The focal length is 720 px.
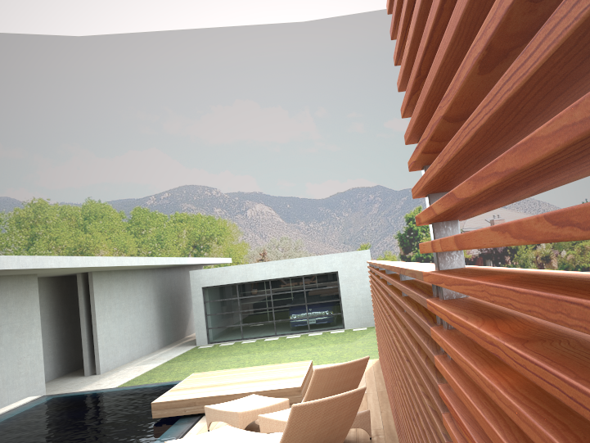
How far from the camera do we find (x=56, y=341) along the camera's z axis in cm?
2204

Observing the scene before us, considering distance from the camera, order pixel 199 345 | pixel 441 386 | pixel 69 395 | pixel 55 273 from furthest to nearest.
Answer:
1. pixel 199 345
2. pixel 55 273
3. pixel 69 395
4. pixel 441 386

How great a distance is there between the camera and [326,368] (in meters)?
7.00

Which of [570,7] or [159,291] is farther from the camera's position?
[159,291]

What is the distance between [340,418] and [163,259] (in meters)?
18.8

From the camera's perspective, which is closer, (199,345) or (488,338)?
(488,338)

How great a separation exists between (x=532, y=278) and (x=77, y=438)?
29.9ft

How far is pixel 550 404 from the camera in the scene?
1.02m

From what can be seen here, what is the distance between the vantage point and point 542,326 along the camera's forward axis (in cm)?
121

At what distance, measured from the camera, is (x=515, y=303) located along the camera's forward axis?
956mm

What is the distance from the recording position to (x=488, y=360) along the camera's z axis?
4.82 ft

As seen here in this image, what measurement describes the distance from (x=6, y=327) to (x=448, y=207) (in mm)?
16122

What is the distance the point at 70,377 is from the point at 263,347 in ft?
19.6

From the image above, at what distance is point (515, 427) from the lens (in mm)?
1269

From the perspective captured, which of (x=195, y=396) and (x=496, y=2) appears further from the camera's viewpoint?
(x=195, y=396)

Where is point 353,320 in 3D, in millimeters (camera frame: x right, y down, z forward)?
(2131, 3611, 26735)

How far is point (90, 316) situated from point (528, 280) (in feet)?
72.3

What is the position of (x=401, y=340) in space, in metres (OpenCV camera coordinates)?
(0.61, 0.68, 4.19)

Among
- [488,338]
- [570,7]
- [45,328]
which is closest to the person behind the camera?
[570,7]

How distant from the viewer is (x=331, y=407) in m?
5.49

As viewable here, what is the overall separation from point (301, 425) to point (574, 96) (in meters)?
4.83

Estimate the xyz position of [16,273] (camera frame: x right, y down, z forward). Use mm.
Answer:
(-5932, 1090, 15576)

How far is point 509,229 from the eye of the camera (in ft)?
3.05
